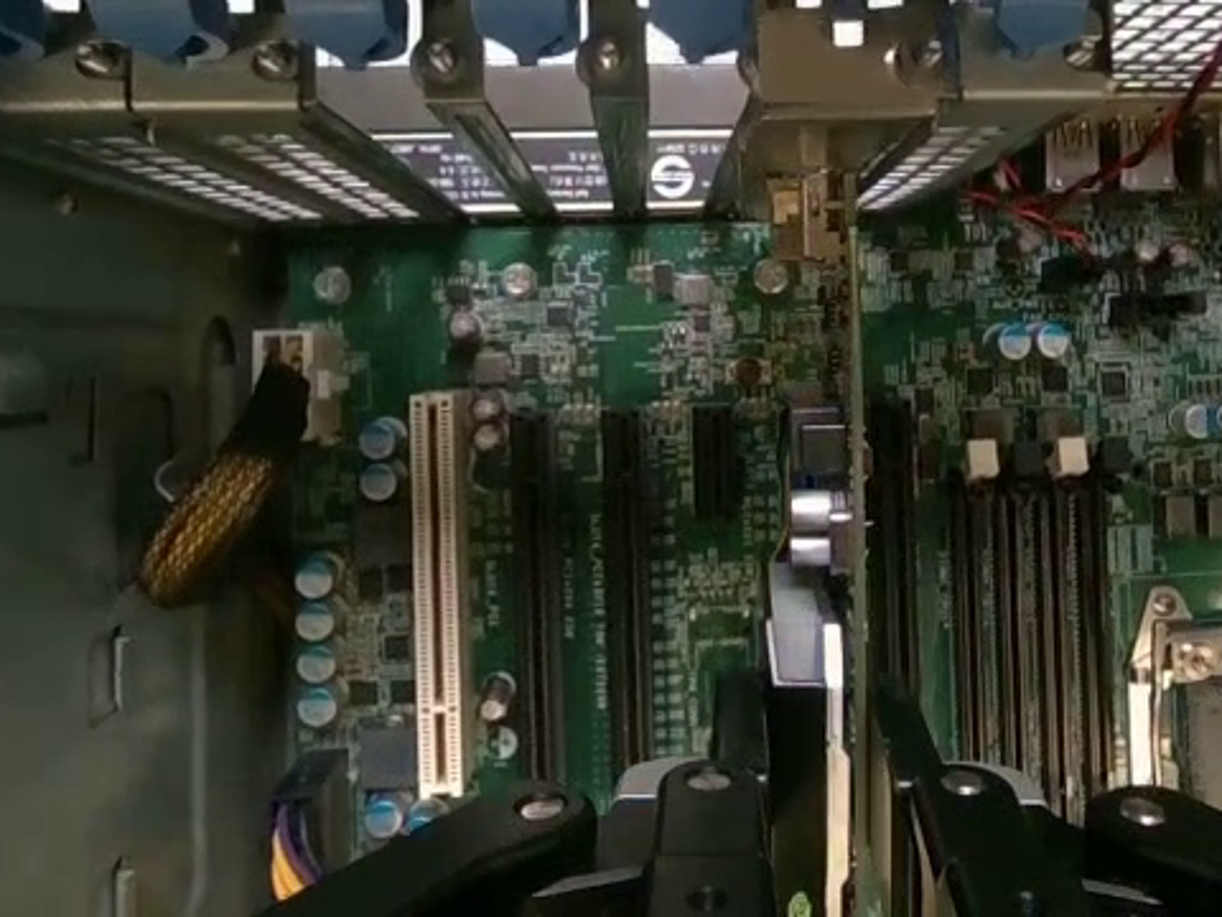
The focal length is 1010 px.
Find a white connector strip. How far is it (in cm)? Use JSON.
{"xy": [436, 587], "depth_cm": 21.8}
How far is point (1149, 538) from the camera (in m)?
0.242
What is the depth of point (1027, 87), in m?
0.129
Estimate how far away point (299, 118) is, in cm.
12.8
